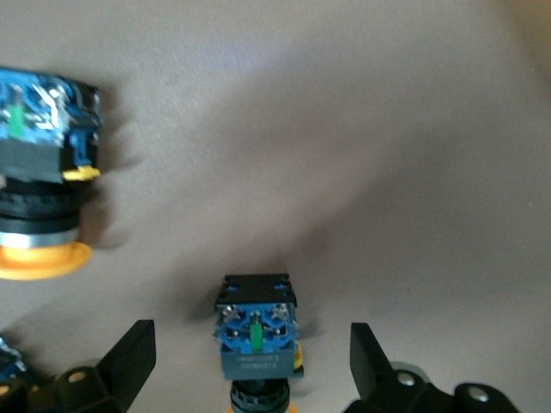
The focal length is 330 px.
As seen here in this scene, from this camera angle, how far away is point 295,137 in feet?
0.49

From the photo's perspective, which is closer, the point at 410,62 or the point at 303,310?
the point at 410,62

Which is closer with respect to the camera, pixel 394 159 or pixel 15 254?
pixel 15 254

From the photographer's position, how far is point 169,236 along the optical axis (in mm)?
160

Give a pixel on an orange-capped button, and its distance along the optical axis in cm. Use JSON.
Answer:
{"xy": [256, 336], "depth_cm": 14.3}

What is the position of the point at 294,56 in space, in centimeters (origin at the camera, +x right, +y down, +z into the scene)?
(0.7, -6.5, 14.2)

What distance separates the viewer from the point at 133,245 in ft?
0.53

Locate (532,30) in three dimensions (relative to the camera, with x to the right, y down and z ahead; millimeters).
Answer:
(109, -76, 141)

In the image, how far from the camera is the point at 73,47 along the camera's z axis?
138 millimetres

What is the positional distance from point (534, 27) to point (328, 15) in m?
0.09

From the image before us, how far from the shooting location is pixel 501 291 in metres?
0.17

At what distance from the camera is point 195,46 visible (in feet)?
0.46

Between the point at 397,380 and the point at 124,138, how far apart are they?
5.64 inches

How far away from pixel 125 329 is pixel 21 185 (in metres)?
0.09

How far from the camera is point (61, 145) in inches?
4.75

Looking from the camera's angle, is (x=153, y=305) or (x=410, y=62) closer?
(x=410, y=62)

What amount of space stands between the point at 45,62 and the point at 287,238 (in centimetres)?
13.0

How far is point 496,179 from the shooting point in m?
0.16
